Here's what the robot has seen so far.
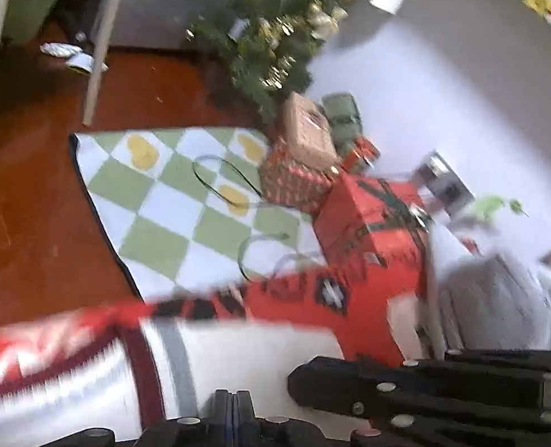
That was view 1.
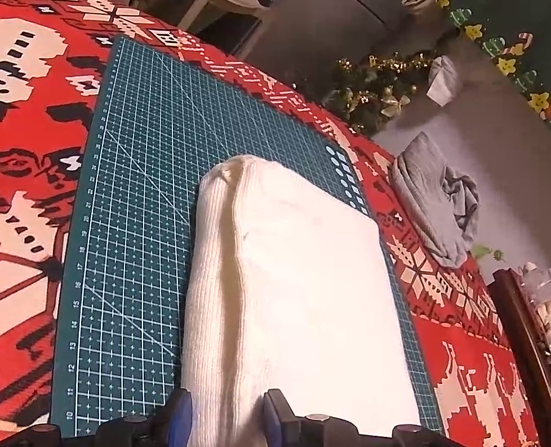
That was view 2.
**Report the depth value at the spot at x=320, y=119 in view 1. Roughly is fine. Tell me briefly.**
It's roughly 110 cm from the lens.

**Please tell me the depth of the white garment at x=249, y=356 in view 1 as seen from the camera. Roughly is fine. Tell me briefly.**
Maybe 18 cm.

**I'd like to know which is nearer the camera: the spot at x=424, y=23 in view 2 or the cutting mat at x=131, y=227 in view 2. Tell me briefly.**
The closer one is the cutting mat at x=131, y=227 in view 2.

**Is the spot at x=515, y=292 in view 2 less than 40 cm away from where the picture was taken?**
No

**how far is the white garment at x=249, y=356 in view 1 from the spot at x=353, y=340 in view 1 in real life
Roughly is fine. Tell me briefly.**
Somewhere around 7 cm.

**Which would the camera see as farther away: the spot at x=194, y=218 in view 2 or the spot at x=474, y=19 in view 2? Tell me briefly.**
The spot at x=474, y=19 in view 2, I'd say.

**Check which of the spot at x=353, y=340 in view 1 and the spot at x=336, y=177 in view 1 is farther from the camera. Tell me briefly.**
My answer is the spot at x=336, y=177 in view 1.

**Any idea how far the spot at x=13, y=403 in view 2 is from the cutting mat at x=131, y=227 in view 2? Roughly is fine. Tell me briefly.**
Roughly 11 cm in a straight line.

